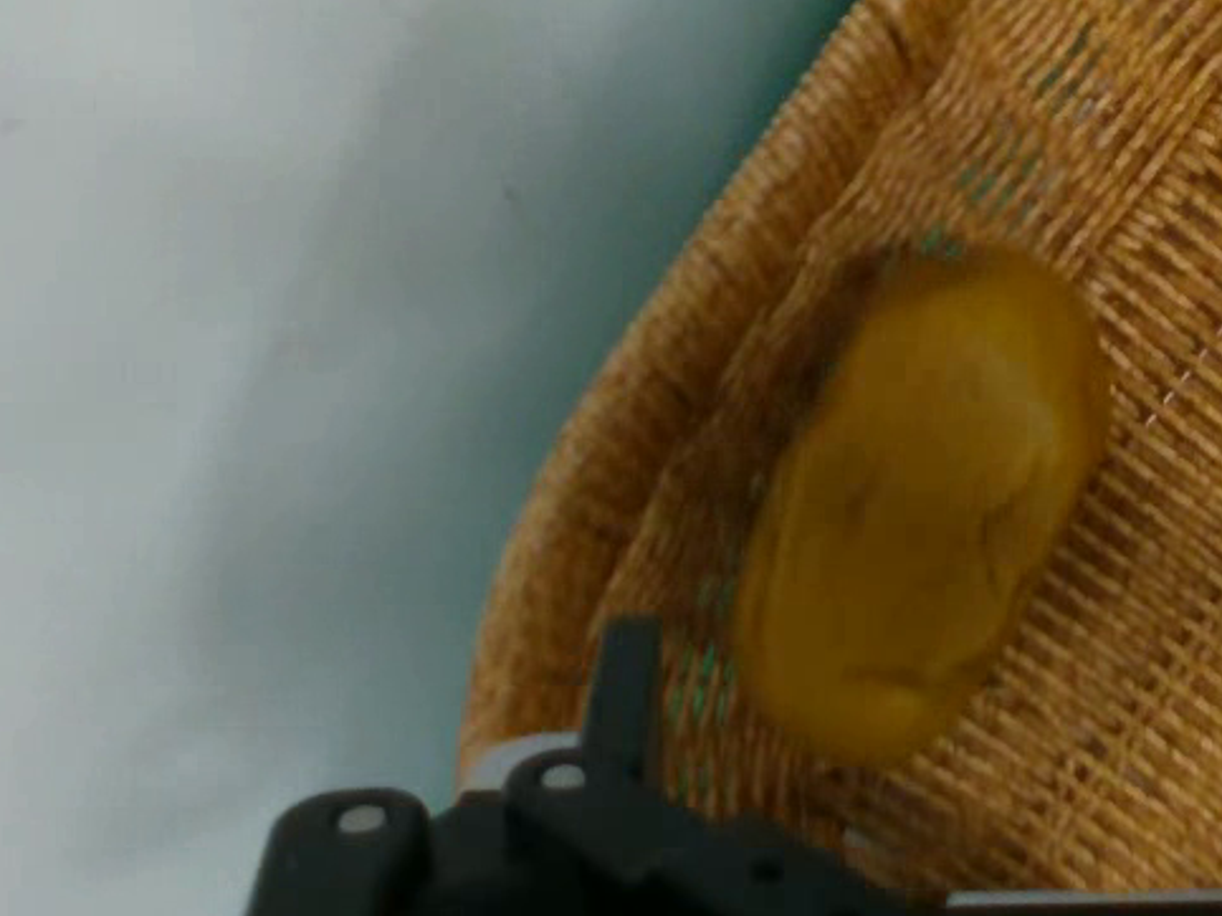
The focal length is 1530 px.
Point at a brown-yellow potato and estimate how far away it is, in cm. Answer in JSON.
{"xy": [924, 497], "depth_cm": 24.7}
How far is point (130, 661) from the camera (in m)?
0.352
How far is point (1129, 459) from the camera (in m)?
0.287
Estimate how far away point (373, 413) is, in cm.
34.1
